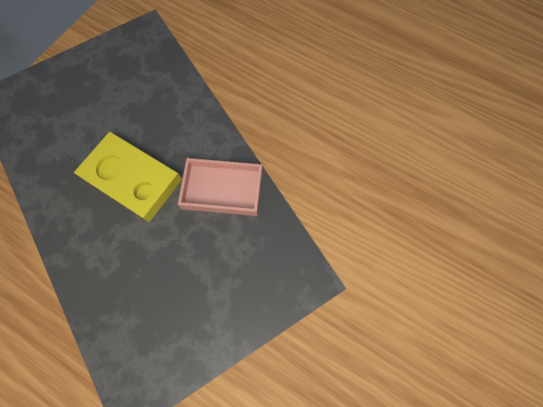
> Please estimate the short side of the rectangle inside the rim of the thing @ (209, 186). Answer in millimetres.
46
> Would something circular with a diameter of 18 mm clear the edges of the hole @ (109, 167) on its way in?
yes
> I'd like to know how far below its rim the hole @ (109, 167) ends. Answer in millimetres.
6
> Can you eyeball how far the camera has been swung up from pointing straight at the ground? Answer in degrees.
18
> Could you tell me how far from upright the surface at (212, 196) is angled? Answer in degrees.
90
